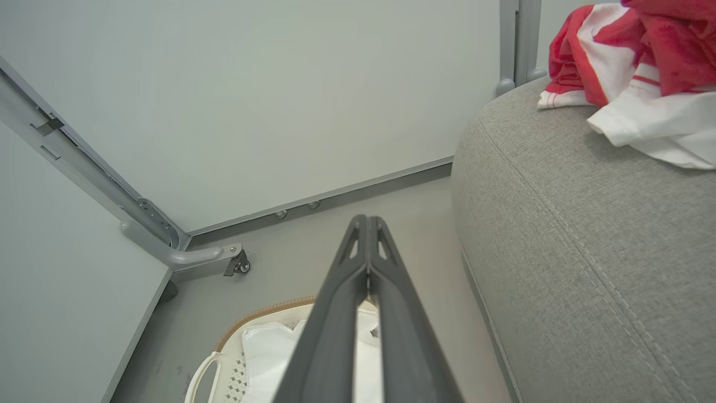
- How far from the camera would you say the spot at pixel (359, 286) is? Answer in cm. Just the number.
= 7.7
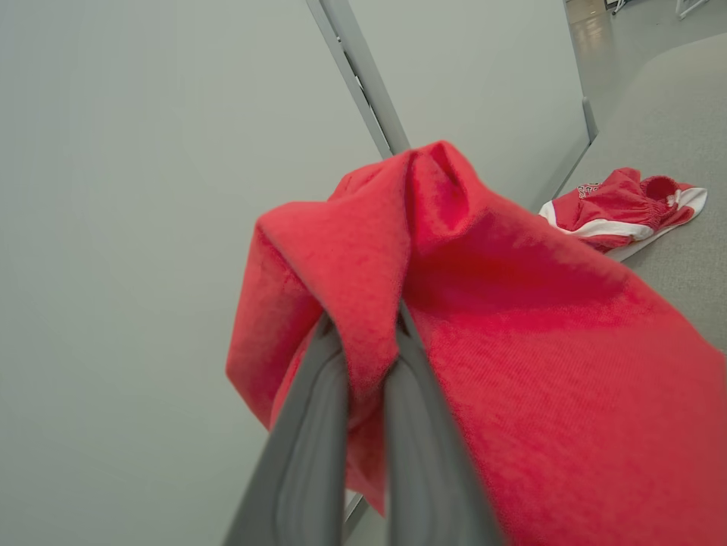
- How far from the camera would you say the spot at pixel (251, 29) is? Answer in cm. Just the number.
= 49.4
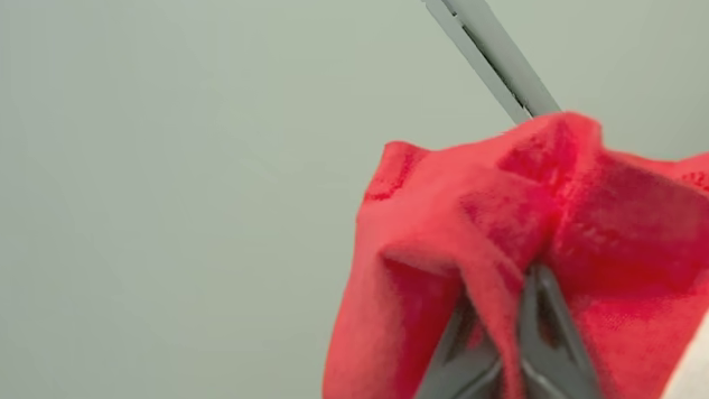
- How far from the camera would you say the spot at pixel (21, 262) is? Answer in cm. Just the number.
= 46.7
